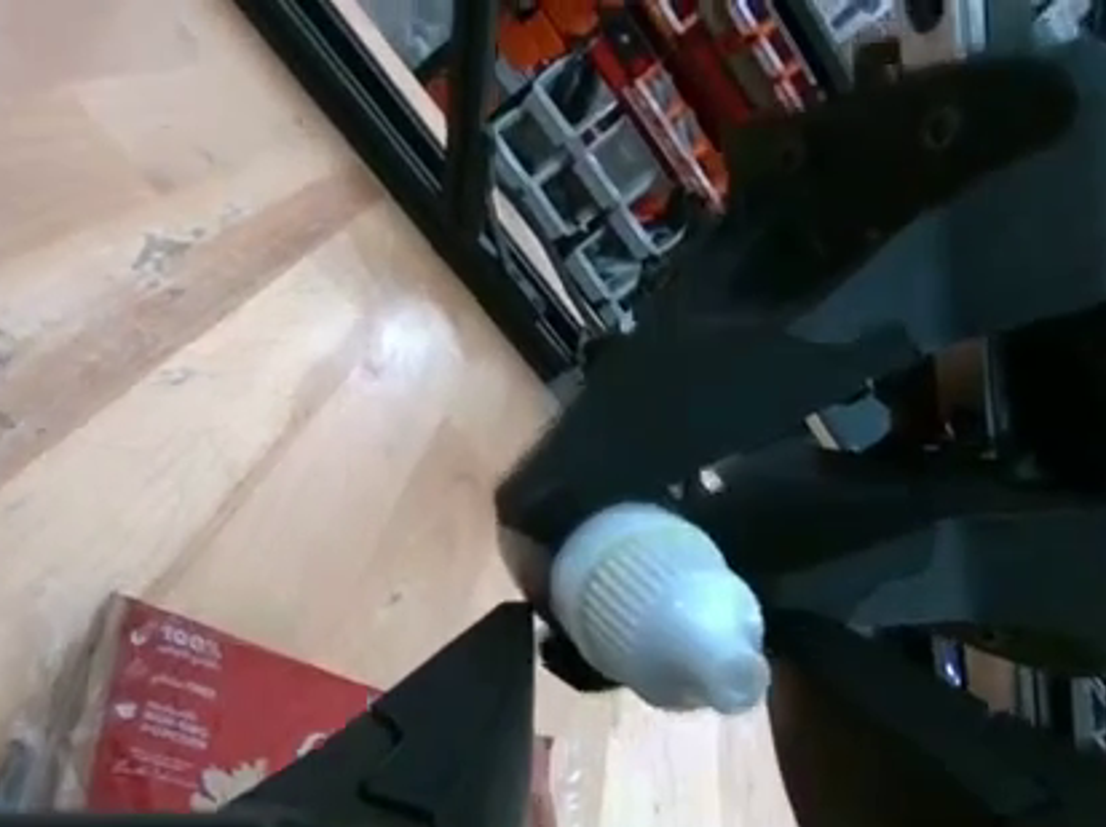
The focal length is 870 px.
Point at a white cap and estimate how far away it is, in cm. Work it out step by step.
Position in the image: (657, 614)
Endpoints: (584, 522), (738, 711)
Span in the image = √((738 - 584)² + (711 - 522)²) = 244 px
Real span ≈ 2.4 cm
Distance = focal length · real span / span in the image = 870 · 2.4 / 244 = 8.6 cm
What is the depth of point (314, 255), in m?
0.385
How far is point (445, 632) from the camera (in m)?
0.323
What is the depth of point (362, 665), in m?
0.278
